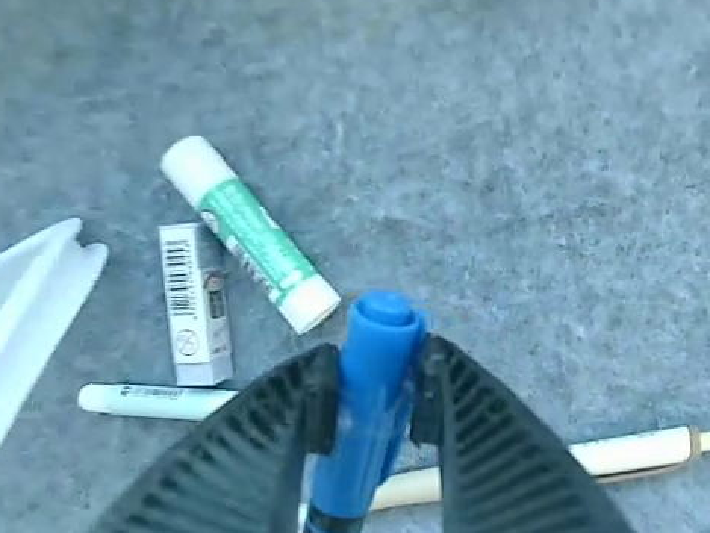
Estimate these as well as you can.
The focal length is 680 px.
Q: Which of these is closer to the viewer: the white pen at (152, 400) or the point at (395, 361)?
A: the point at (395, 361)
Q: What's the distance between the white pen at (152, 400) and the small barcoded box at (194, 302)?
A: ~4.8 cm
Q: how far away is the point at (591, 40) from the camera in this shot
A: ~21.9 cm
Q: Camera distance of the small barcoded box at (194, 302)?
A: ~25.9 cm
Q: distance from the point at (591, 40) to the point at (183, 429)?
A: ~21.3 cm
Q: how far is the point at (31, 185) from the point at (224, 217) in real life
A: ~10.4 cm
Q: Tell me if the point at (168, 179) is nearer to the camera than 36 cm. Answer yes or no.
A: yes
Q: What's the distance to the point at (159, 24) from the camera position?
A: ~27.2 cm
